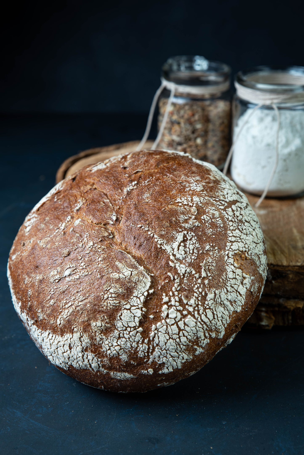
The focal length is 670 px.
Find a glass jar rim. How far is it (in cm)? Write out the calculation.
Pixel: (194, 70)
Edge pixels: (162, 67), (230, 73)
Apparent size = sqrt((230 - 162)^2 + (73 - 67)^2) = 68 px
True size ≈ 8.8 cm
Distance from the camera = focal length * true size / apparent size = 670 * 8.8 / 68 = 86.7 cm
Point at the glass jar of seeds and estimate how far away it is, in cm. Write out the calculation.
Pixel: (196, 108)
Edge pixels: (189, 55), (201, 159)
Apparent size = sqrt((201 - 189)^2 + (159 - 55)^2) = 105 px
True size ≈ 13.0 cm
Distance from the camera = focal length * true size / apparent size = 670 * 13.0 / 105 = 83.0 cm
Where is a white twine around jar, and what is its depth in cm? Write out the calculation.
Pixel: (173, 92)
Edge pixels: (136, 147), (228, 81)
Apparent size = sqrt((228 - 136)^2 + (147 - 81)^2) = 113 px
True size ≈ 14.0 cm
Distance from the camera = focal length * true size / apparent size = 670 * 14.0 / 113 = 83.0 cm
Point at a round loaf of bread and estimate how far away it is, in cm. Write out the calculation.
Pixel: (137, 271)
Edge pixels: (26, 325), (254, 212)
Apparent size = sqrt((254 - 26)^2 + (325 - 212)^2) = 254 px
True size ≈ 23.8 cm
Distance from the camera = focal length * true size / apparent size = 670 * 23.8 / 254 = 62.8 cm
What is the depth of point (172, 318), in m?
0.602
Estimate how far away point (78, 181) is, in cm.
68.5
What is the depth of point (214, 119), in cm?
82.3
